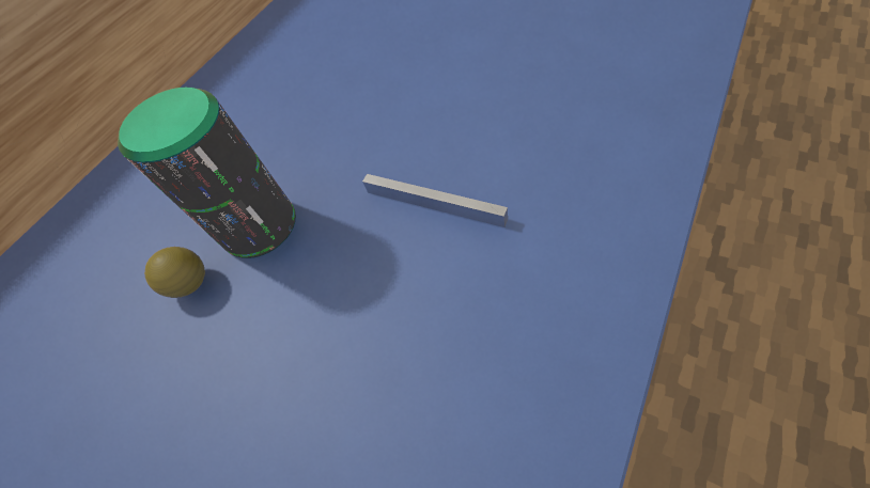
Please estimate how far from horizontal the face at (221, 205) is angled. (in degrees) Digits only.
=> 90
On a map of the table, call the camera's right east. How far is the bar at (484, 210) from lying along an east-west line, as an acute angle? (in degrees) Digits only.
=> 24
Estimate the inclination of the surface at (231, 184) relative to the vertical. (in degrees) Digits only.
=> 0
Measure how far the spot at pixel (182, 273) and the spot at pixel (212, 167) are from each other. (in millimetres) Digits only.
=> 96
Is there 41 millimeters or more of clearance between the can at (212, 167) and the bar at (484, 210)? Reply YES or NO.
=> YES
